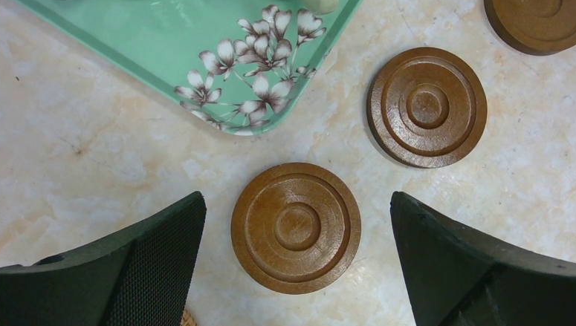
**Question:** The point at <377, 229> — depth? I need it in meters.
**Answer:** Roughly 0.284 m.

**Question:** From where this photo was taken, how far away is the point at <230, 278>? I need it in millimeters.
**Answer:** Around 274 mm.

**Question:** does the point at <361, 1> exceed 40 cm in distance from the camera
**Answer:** no

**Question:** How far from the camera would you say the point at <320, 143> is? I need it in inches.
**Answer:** Around 11.2 in.

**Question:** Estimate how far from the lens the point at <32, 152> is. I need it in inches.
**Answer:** Approximately 10.6 in.

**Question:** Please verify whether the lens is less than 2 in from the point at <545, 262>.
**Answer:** no

